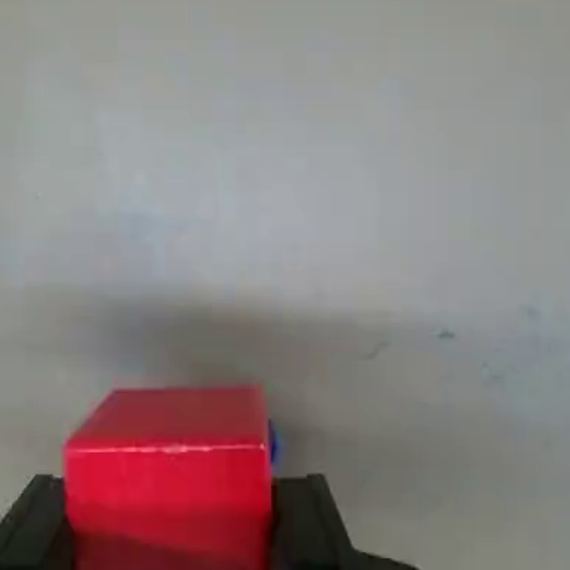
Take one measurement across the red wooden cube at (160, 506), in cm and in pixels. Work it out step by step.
Real span ≈ 4.6 cm
Edge pixels: (65, 508), (271, 505)
Span in the image = √((271 - 65)² + (508 - 505)²) = 206 px
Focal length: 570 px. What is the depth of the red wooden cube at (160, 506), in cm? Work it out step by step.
Distance = focal length · real span / span in the image = 570 · 4.6 / 206 = 12.7 cm
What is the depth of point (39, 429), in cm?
27.2
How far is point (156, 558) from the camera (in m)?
0.13
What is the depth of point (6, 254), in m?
0.27
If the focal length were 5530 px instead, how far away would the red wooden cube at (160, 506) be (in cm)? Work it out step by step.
Distance = focal length · real span / span in the image = 5530 · 4.6 / 206 = 123.5 cm
